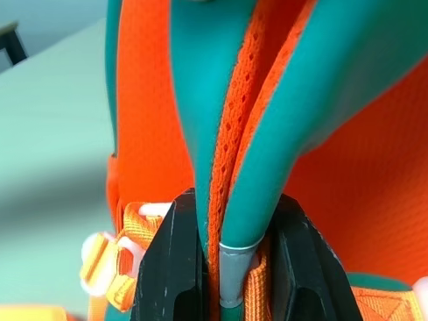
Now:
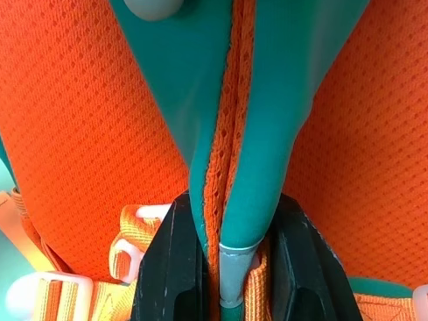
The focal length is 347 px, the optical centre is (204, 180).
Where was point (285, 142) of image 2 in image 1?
moved
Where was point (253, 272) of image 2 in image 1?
moved
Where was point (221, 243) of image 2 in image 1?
moved
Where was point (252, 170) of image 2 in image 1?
moved
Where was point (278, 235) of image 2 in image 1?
on the gripper
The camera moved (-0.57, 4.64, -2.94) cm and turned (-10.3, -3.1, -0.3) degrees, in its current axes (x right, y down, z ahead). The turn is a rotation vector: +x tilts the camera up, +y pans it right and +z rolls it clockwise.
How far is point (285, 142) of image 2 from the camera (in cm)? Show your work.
In image 1: it moved, so can't triangulate
Depth by eye ≈ 7.8 cm
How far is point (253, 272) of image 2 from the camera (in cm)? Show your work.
In image 1: it moved, so can't triangulate
Depth by eye ≈ 9.4 cm
